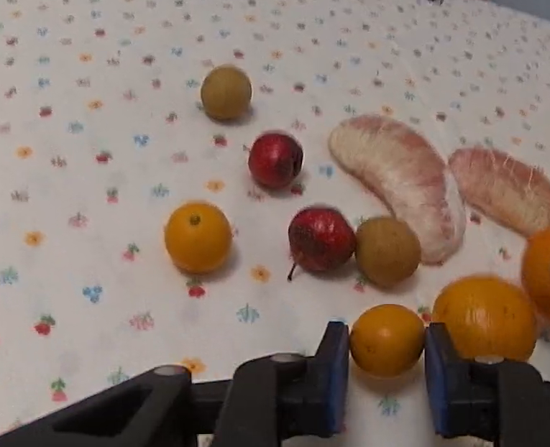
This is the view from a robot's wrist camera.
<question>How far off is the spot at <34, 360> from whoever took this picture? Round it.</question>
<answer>16 centimeters</answer>
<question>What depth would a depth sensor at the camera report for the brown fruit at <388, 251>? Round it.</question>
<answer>19 centimeters</answer>
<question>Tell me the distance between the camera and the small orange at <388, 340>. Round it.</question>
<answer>16 centimeters</answer>
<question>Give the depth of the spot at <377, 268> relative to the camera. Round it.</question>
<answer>20 centimeters</answer>
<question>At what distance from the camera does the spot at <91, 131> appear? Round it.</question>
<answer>24 centimeters</answer>
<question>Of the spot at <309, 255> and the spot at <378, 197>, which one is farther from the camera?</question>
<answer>the spot at <378, 197></answer>
